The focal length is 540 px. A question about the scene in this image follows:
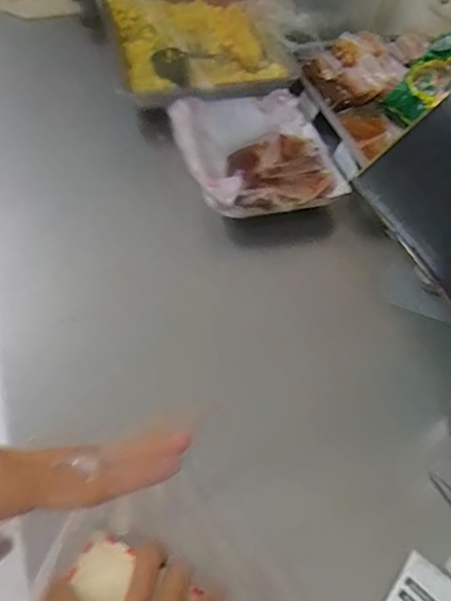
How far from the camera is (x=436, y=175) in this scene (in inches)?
24.00

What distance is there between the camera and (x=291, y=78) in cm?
83.0

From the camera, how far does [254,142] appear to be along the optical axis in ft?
2.51

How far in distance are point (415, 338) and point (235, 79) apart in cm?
49.4

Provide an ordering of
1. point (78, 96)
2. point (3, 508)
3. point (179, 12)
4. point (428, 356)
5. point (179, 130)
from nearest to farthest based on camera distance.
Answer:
1. point (3, 508)
2. point (428, 356)
3. point (179, 130)
4. point (78, 96)
5. point (179, 12)

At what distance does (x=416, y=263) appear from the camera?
0.63m

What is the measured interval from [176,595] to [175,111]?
0.60 m

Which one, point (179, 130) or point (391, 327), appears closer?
point (391, 327)

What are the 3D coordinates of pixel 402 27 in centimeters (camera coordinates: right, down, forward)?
(35.8, -55.1, 101.9)

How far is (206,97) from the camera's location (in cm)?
80.8

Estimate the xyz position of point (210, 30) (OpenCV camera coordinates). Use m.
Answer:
(-0.029, -0.514, 0.982)

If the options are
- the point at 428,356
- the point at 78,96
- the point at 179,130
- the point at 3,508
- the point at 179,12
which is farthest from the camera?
the point at 179,12

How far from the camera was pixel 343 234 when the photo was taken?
0.70 m

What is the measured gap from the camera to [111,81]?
0.84m

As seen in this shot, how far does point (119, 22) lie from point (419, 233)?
2.428ft

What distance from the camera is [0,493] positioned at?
24.8 cm

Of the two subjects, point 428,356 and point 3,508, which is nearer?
point 3,508

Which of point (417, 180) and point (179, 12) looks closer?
point (417, 180)

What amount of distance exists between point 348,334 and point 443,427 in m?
0.15

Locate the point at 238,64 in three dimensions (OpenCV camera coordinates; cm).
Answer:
(2.3, -40.7, 89.5)

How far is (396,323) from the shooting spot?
0.64 meters

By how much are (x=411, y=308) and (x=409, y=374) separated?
3.01 inches

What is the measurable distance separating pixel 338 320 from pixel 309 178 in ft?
0.61
